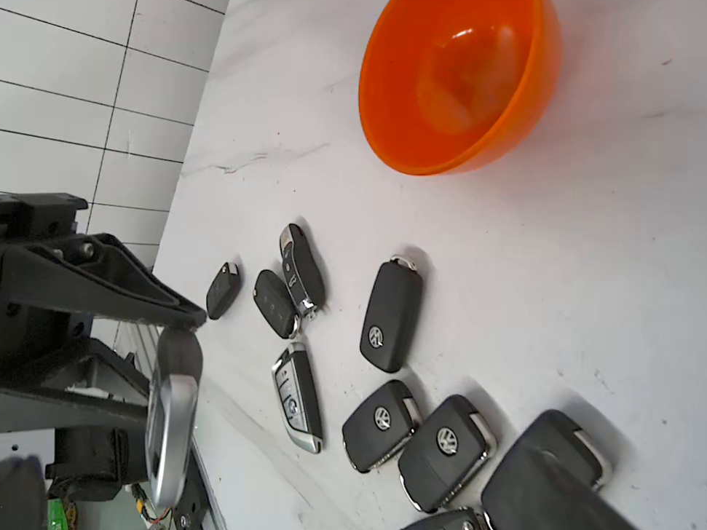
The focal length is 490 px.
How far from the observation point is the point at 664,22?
0.773 ft

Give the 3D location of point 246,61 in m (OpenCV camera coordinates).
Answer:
(-0.126, -0.222, 0.536)

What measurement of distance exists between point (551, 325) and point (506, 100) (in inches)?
4.48

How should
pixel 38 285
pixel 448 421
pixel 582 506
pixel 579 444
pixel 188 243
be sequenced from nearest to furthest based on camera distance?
pixel 582 506 → pixel 38 285 → pixel 579 444 → pixel 448 421 → pixel 188 243

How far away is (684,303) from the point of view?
9.05 inches

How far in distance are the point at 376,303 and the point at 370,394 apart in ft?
0.209

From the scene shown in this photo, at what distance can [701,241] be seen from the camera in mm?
225

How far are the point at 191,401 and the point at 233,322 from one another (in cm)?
36.1

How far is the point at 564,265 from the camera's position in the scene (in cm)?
26.5

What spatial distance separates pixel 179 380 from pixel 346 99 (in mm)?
292

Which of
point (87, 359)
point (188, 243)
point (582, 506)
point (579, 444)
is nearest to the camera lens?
point (582, 506)

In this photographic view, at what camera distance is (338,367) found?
1.272 feet

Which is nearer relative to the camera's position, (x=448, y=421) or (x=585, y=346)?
(x=585, y=346)

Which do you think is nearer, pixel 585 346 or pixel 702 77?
pixel 702 77

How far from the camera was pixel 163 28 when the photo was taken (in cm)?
62.6

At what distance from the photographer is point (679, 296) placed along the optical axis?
0.758 feet

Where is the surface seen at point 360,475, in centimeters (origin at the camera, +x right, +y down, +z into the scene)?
(0.0, 13.4, 36.3)

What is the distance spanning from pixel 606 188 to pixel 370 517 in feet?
0.795

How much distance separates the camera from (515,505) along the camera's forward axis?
0.857 feet

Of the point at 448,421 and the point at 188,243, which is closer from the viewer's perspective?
the point at 448,421

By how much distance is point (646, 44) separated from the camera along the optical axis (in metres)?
0.241

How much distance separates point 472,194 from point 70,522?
93.2 cm

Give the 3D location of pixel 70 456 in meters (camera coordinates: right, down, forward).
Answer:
(-0.284, 0.178, 0.471)
